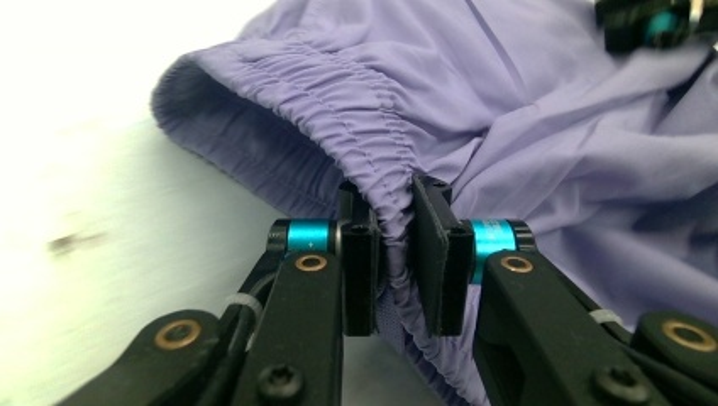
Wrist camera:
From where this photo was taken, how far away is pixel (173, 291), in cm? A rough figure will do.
Roughly 11 centimeters from the viewpoint.
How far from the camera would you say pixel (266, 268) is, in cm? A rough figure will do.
Around 8 centimeters.
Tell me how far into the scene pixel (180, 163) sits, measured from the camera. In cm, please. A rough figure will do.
14 centimeters from the camera.
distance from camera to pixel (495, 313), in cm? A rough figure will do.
The depth is 7 centimeters.
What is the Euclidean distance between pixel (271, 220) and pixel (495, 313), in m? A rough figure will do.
Roughly 0.08 meters.
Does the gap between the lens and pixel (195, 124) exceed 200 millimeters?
no
